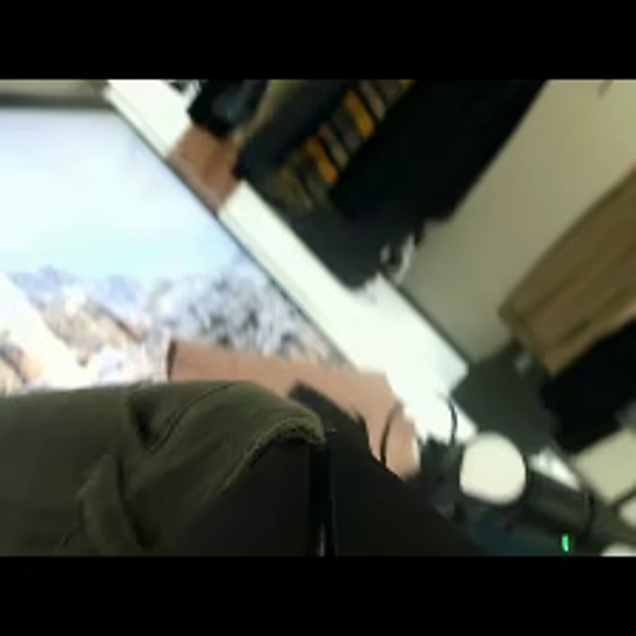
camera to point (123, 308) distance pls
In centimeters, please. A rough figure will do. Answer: About 89 centimeters.
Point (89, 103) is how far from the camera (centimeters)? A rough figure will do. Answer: 119 centimeters or so.
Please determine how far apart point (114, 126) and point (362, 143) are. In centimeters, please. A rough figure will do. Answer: Best guess: 45 centimeters.
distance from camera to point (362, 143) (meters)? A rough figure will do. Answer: Estimated at 1.30 meters.
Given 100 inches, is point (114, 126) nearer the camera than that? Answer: yes
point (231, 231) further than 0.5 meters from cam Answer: yes
